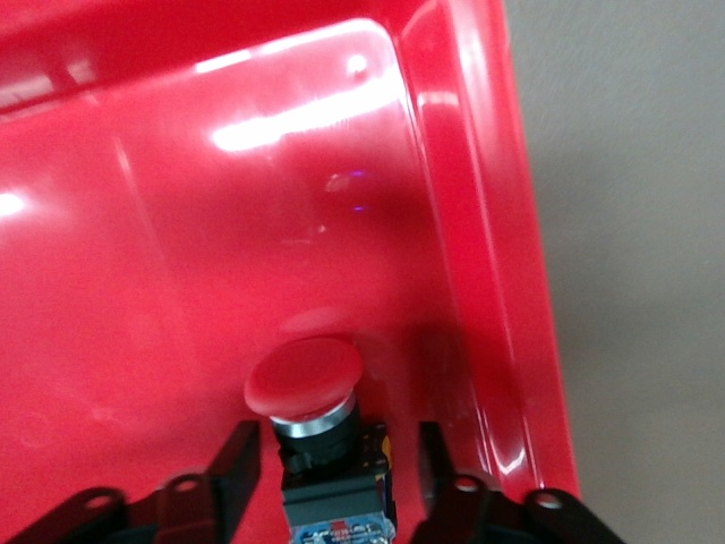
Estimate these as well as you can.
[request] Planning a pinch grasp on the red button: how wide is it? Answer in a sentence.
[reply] A gripper closing on the red button needs an opening of about 4.0 centimetres.
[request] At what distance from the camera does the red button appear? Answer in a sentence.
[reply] In camera coordinates, the red button has a depth of 13.8 centimetres.
